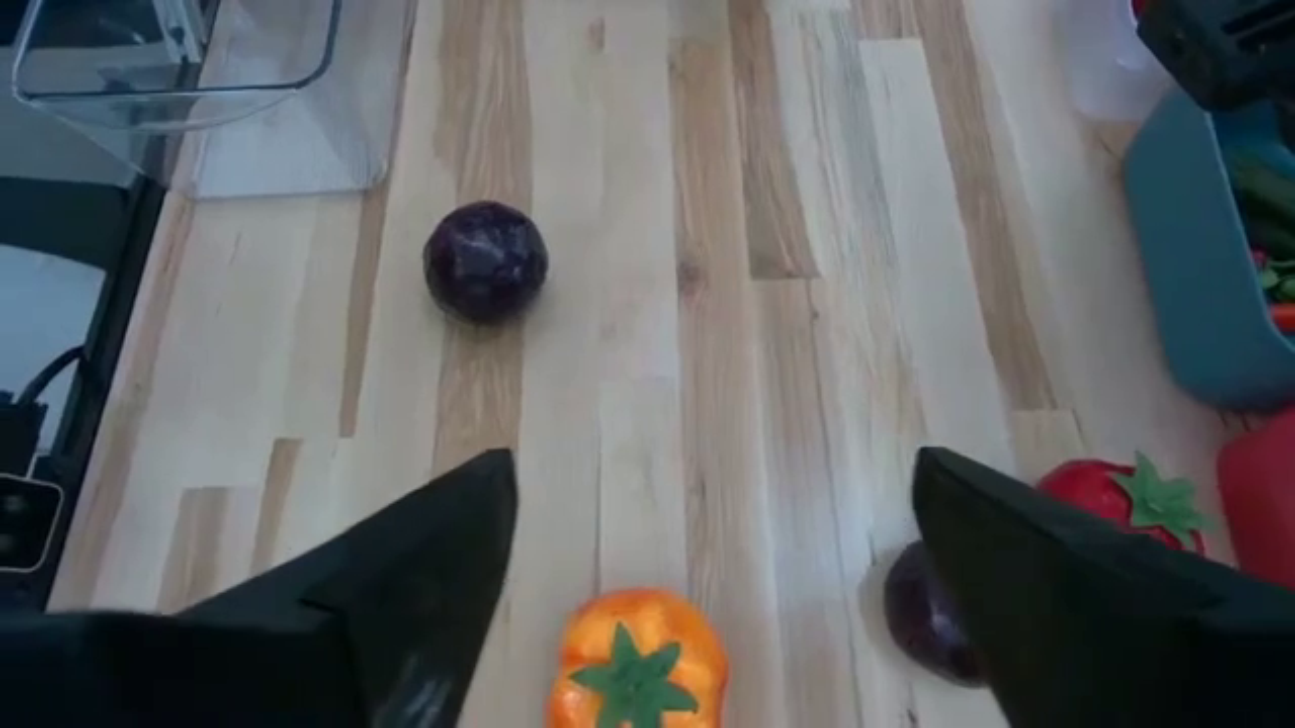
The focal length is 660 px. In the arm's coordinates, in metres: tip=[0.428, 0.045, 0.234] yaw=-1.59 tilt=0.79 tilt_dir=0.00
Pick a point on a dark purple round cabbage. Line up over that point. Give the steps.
Dark purple round cabbage: at (482, 253)
Going straight down, the gripper lands at: (688, 598)
Error right in the picture ~ -0.100 m
Error up in the picture ~ 0.162 m
Picture right, in the arm's axes = (cos(yaw), sin(yaw)) = (cos(-1.59), sin(-1.59)) = (-0.019, -1.000)
Picture up, in the arm's axes = (-sin(yaw), cos(yaw)) = (1.000, -0.019)
Move = error right * picture right + error up * picture up = -0.100 * (-0.019, -1.000) + 0.162 * (1.000, -0.019) = (0.164, 0.097) m
Target = tip + move = (0.428, 0.045) + (0.164, 0.097) = (0.592, 0.142) m
Distance to move = sqrt(0.164**2 + 0.097**2) = 0.191 m
Lined up already (within 0.02 m)? 0.191 >= 0.02, so no
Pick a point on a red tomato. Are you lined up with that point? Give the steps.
Red tomato: at (1121, 494)
Going straight down, the gripper lands at: (688, 598)
Error right in the picture ~ 0.185 m
Error up in the picture ~ 0.040 m
Picture right, in the arm's axes = (cos(yaw), sin(yaw)) = (cos(-1.59), sin(-1.59)) = (-0.019, -1.000)
Picture up, in the arm's axes = (-sin(yaw), cos(yaw)) = (1.000, -0.019)
Move = error right * picture right + error up * picture up = 0.185 * (-0.019, -1.000) + 0.040 * (1.000, -0.019) = (0.036, -0.186) m
Target = tip + move = (0.428, 0.045) + (0.036, -0.186) = (0.464, -0.141) m
Distance to move = sqrt(0.036**2 + (-0.186)**2) = 0.189 m
Lined up (within 0.02 m)? 0.189 >= 0.02, so no
